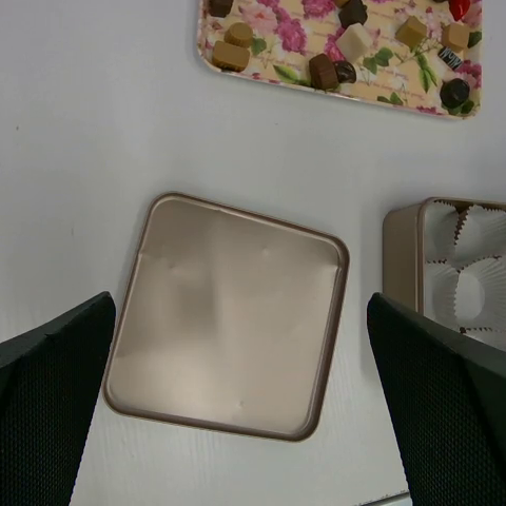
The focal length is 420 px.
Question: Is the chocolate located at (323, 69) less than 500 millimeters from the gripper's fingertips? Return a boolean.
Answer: True

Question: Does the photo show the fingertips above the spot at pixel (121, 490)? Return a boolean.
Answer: True.

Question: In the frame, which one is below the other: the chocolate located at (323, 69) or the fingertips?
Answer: The fingertips.

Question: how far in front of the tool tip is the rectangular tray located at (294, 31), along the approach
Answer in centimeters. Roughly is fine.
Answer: 33 centimeters.

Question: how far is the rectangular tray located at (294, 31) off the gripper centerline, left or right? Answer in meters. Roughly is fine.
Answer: Right by 0.05 meters.

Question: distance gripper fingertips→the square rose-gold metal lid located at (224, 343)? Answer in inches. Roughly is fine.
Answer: 9 inches.

